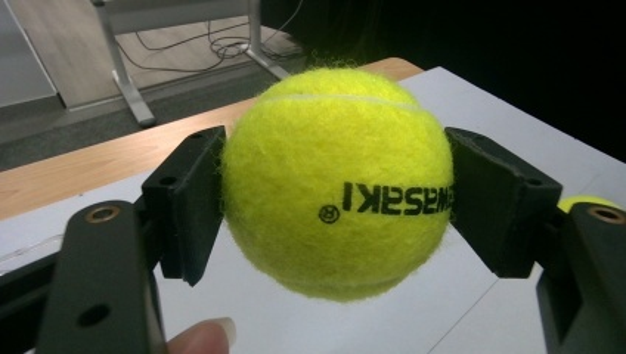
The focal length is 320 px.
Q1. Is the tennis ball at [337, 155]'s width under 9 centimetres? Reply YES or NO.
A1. YES

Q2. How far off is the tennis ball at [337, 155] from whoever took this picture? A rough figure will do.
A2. approx. 8 centimetres

